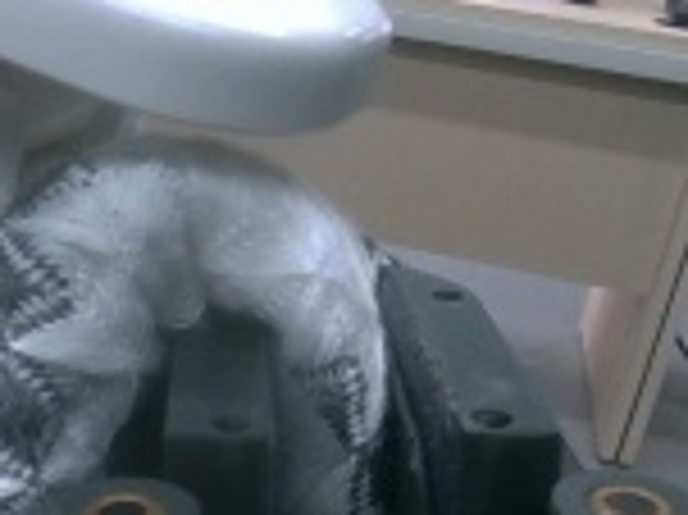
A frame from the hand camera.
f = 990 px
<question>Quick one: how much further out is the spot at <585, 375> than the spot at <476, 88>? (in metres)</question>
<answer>0.52m.</answer>
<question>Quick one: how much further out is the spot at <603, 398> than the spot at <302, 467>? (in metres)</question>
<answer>1.85m.</answer>
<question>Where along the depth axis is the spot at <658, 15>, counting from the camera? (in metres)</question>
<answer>1.67m.</answer>
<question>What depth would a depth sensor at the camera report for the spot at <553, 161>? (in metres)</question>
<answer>1.64m.</answer>
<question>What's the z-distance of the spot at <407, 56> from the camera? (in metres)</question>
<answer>1.60m.</answer>
